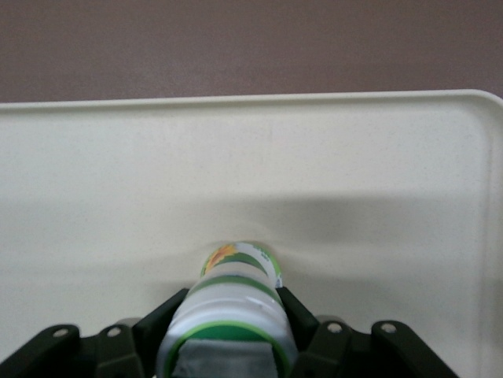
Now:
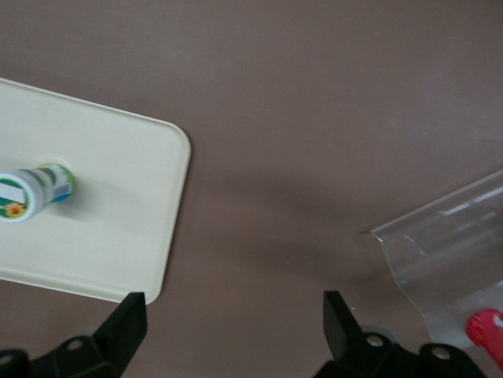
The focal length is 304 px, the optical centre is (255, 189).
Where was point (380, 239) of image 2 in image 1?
out of view
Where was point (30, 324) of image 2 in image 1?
out of view
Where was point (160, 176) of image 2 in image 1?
[445, 208]
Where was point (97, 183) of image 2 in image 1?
[322, 259]
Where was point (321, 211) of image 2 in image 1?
out of view
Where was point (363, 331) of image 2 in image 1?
on the gripper
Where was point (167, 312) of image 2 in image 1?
out of view
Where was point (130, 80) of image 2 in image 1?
[351, 36]
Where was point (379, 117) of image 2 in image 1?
out of view
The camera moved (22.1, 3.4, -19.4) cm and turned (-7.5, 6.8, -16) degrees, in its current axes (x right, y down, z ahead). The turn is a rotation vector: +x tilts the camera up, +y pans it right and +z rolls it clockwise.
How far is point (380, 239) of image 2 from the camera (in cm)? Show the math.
Match in image 1: out of view, so can't triangulate
Estimated depth ≈ 44.2 cm
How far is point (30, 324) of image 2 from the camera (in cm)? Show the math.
Match in image 1: out of view, so can't triangulate
Estimated depth ≈ 44.5 cm
